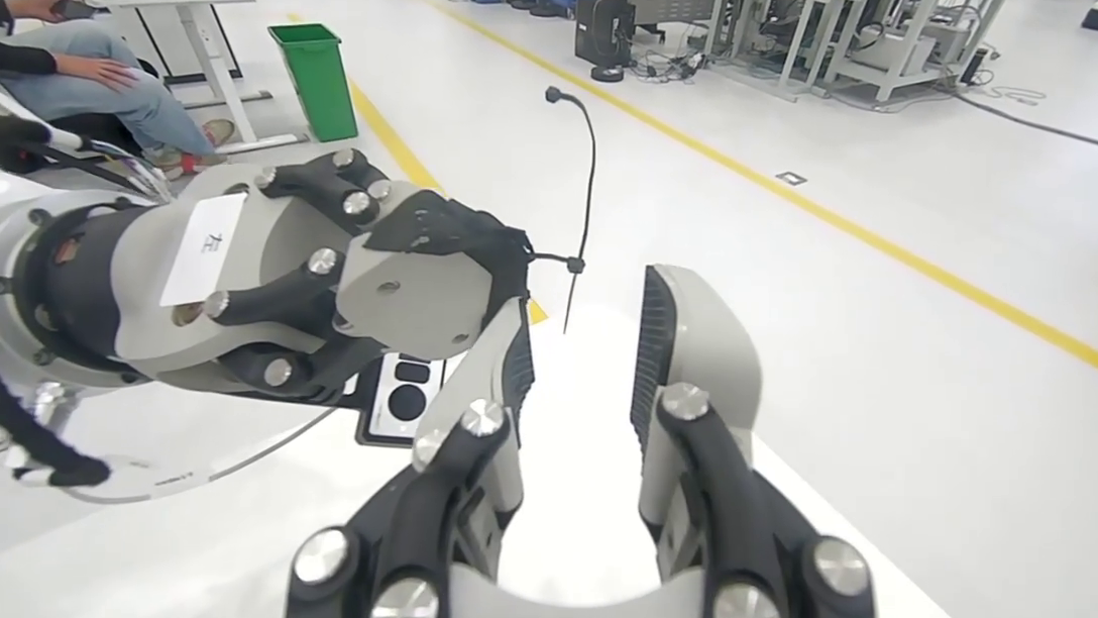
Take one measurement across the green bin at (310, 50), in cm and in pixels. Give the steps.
Physical size ~ 23.1 cm
Edge pixels: (296, 88), (343, 68)
Size in the image = sqrt((343 - 296)**2 + (88 - 68)**2) = 51 px
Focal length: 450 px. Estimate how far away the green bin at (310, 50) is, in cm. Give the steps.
Distance from the camera = focal length * physical size / size in the image = 450 * 23.1 / 51 = 203.8 cm
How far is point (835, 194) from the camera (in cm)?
223.7
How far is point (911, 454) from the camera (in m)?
1.174
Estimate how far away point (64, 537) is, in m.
0.318
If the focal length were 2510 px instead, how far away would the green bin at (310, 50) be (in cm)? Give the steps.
Distance from the camera = focal length * physical size / size in the image = 2510 * 23.1 / 51 = 1136.9 cm
